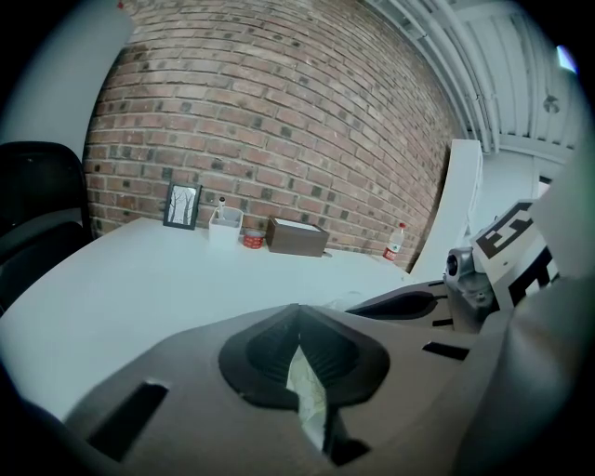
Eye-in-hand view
The spot at pixel [214, 268] is at a depth of 0.281 metres.
Between the spot at pixel [195, 323] and the spot at pixel [175, 239], the greater distance from the camera belongs to the spot at pixel [175, 239].
The distance of the spot at pixel [400, 244] from the spot at pixel [195, 323] is about 0.785 metres.
